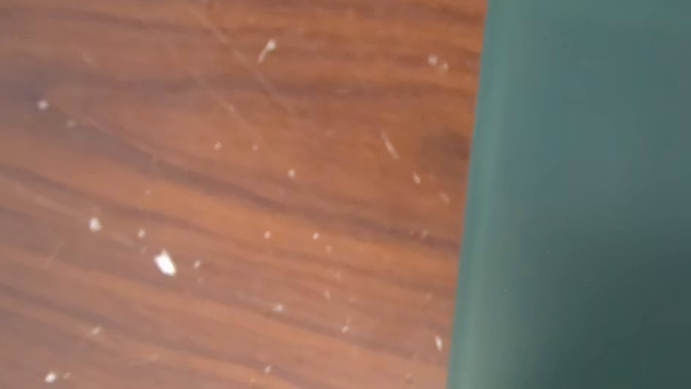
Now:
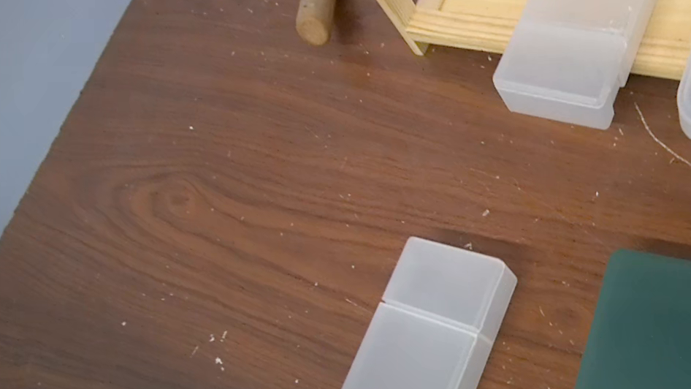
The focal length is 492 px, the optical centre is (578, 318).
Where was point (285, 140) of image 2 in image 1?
out of view
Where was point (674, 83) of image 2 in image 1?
out of view
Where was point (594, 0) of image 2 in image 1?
out of view
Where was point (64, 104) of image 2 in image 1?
out of view
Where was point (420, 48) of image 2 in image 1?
out of view
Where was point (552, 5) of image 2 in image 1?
out of view
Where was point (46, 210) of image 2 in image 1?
out of view
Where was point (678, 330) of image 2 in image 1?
out of view
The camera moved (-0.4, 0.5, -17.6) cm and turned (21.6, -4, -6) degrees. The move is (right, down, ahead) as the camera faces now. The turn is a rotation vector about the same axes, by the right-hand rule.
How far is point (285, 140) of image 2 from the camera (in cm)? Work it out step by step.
In image 1: out of view, so can't triangulate
Depth by eye ~ 40.7 cm
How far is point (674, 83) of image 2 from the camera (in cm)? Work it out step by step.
In image 1: out of view, so can't triangulate
Depth by eye ~ 33.1 cm
